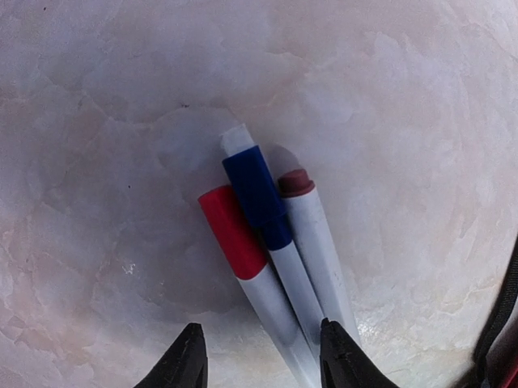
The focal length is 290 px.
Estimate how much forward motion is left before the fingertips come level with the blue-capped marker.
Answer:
1.2 centimetres
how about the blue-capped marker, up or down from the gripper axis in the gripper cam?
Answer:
up
